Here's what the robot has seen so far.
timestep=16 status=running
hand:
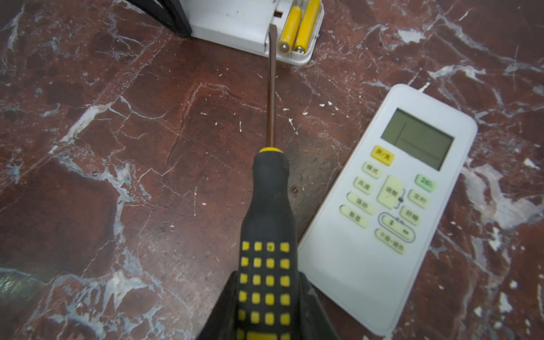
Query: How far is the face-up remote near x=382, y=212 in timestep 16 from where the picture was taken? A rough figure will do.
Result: 0.10 m.
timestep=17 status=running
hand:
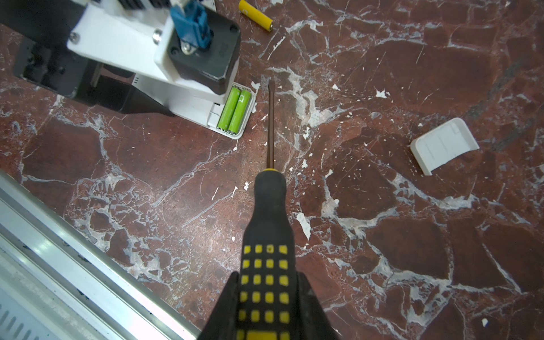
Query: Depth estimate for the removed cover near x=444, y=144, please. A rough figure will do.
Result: 0.20 m.
